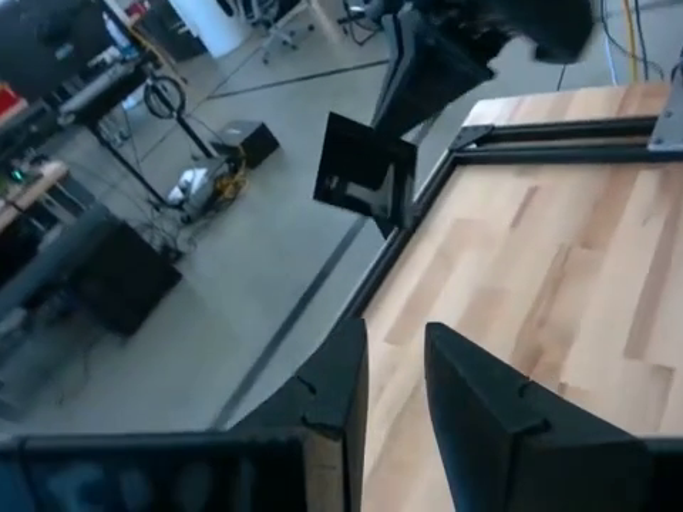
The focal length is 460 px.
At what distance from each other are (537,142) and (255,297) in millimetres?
1861

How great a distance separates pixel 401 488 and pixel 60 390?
2.81m

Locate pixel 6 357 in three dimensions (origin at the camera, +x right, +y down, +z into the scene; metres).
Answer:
(-2.053, 0.624, 2.862)

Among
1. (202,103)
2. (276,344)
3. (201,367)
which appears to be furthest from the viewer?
(202,103)

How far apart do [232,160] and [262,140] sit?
271 mm

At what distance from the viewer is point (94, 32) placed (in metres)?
2.87

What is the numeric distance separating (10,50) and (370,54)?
8.085ft

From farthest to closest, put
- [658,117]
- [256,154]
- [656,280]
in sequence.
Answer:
[256,154], [658,117], [656,280]

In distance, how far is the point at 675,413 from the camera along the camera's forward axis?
0.38m

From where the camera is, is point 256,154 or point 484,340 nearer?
point 484,340

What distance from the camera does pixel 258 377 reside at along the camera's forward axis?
1.95 meters

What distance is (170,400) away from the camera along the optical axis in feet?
7.00

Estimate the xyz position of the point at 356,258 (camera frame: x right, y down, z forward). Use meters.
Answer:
(0.072, 0.010, 2.170)

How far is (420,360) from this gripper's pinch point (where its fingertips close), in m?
0.45

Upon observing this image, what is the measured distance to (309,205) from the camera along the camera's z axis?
2.73 m

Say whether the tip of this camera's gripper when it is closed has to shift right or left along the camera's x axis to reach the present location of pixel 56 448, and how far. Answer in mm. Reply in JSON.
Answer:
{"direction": "left", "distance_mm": 36}

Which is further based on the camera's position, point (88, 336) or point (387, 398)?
point (88, 336)

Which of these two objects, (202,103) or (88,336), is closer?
(88,336)

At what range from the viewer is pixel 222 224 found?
10.204 feet

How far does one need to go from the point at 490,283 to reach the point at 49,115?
11.413 feet

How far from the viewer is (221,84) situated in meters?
5.09

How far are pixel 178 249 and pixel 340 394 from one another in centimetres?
315.0

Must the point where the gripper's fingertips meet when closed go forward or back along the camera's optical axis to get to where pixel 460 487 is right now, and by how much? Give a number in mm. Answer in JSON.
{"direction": "back", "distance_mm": 29}

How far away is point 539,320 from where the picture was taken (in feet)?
1.64

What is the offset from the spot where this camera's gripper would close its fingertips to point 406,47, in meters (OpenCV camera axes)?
(0.024, -0.142, 0.159)

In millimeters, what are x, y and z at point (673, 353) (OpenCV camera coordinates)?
(305, 90, 409)

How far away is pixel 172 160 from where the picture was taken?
155.46 inches
